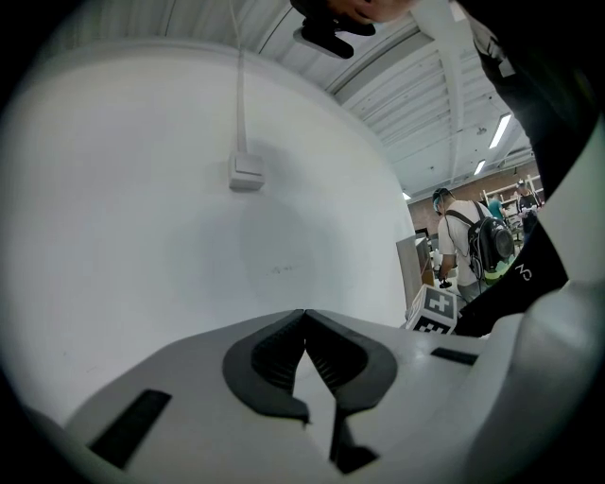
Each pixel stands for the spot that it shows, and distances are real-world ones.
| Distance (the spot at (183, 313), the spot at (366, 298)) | 61 cm |
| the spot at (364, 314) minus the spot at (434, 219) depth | -293 cm |
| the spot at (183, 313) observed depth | 20 cm |
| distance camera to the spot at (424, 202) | 364 cm |
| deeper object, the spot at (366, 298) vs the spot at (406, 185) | the spot at (406, 185) |
